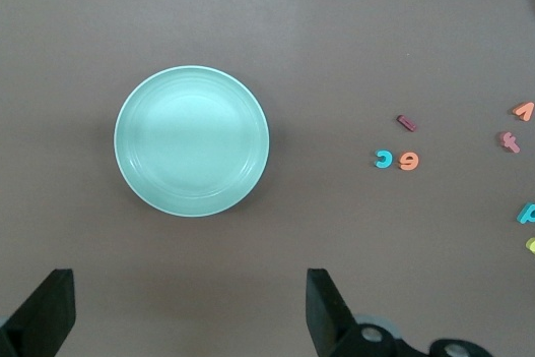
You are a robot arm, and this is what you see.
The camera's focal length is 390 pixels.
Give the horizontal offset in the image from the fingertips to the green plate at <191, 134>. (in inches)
Left by 0.9 inches.
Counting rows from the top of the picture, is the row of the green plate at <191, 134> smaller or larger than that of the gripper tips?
Smaller.
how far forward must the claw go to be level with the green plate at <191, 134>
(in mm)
362 millimeters.
